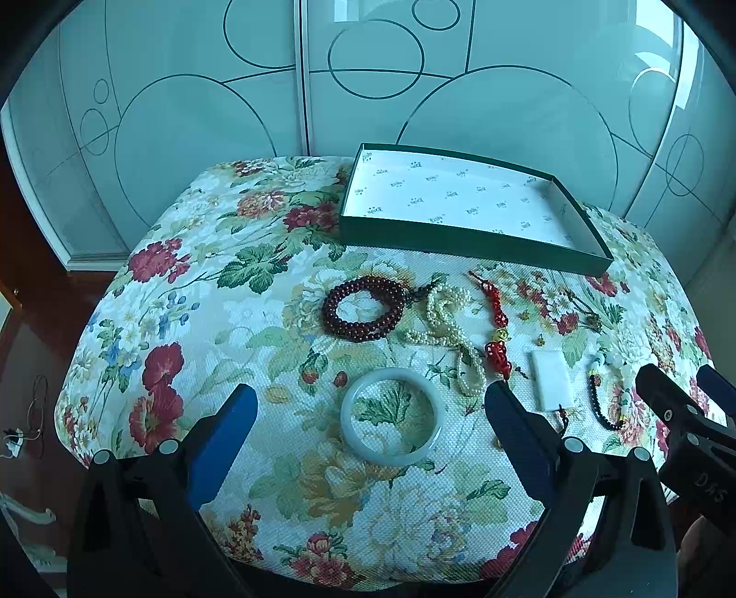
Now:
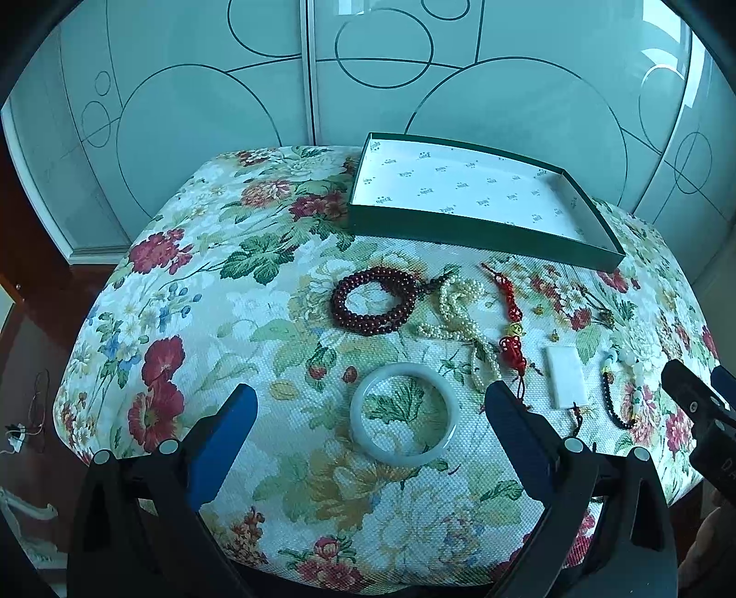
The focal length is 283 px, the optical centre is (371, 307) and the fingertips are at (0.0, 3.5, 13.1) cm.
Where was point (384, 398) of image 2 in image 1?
[373, 401]
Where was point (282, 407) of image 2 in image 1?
[276, 410]
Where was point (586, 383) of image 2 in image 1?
[572, 386]
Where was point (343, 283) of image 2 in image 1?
[334, 292]
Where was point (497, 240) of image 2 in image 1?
[484, 248]
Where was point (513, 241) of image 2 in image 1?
[501, 249]
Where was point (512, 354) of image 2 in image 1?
[497, 358]
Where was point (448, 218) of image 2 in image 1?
[436, 228]
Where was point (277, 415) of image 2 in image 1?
[272, 418]
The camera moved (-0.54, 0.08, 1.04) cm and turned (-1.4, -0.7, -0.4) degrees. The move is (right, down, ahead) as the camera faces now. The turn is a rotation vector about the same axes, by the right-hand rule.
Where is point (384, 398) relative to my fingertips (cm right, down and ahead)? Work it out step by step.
Match in image 1: (373, 401)
Lens distortion: small
With the camera's turn undone = (373, 401) rotated by (1.4, 0.7, 0.4) degrees = (376, 393)
Parallax in x = 376 - 384 = -8 px, too small to triangulate
Depth by eye ~ 18.1 cm
Right of the camera ~ 0.9 cm
Down from the camera ~ 6.0 cm
From the fingertips = (right, down, depth) - fingertips = (0.9, 6.0, 18.1) - (0.0, 3.5, 13.1) = (0.9, 2.5, 5.0) cm
Would the fingertips close on that exact spot? no
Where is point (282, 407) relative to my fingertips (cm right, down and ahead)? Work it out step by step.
Match in image 1: (276, 410)
Lens distortion: small
With the camera's turn undone = (276, 410) rotated by (1.4, 0.7, 0.4) degrees = (280, 401)
Parallax in y = 401 - 407 = -6 px, too small to triangulate
Depth by eye ~ 17.4 cm
Right of the camera ~ -6.0 cm
Down from the camera ~ 6.7 cm
From the fingertips = (right, down, depth) - fingertips = (-6.0, 6.7, 17.4) - (0.0, 3.5, 13.1) = (-6.0, 3.2, 4.3) cm
Would the fingertips close on that exact spot? no
